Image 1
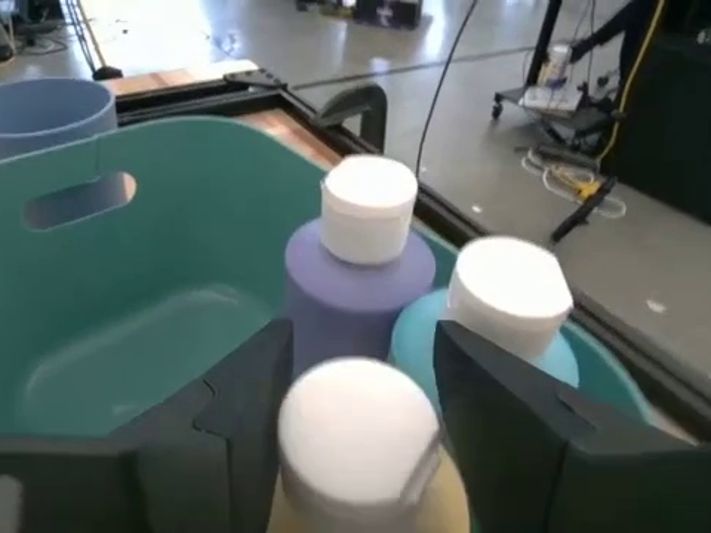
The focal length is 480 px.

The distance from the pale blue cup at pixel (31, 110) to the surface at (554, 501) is 34.2 centimeters.
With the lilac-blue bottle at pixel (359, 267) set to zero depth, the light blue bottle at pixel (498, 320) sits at -3.5 centimeters.
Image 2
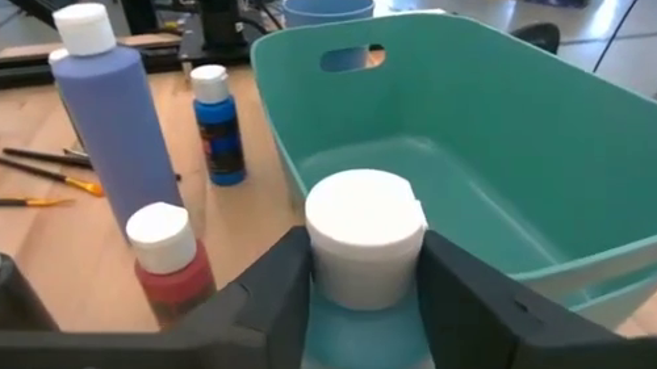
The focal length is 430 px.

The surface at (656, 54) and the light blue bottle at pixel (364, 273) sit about 349.5 centimeters from each other.
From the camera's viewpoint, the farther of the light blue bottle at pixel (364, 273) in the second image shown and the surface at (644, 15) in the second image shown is the surface at (644, 15) in the second image shown.
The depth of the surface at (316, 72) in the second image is 35.3 centimeters.
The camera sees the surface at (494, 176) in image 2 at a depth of 34.1 centimeters.
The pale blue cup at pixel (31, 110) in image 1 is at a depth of 28.4 centimeters.
